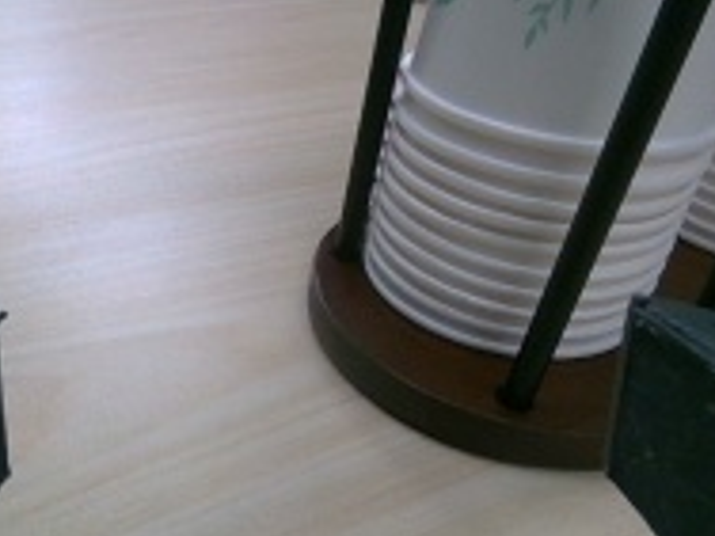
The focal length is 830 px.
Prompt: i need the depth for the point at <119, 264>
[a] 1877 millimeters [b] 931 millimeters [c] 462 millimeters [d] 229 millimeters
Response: [d]

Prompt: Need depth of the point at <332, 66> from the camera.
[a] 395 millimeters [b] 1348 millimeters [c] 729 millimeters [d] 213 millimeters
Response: [a]

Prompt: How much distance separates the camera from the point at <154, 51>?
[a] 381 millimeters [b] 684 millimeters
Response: [a]

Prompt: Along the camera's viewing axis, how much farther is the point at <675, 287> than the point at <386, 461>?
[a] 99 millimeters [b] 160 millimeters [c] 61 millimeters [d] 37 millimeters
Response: [c]

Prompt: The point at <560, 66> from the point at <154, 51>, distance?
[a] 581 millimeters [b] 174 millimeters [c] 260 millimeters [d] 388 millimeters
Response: [c]

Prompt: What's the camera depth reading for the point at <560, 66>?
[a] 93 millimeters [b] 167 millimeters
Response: [b]

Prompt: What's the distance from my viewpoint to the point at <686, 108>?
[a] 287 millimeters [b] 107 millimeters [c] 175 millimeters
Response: [c]

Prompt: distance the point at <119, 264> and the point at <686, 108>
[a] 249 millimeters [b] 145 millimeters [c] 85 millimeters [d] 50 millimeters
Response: [b]

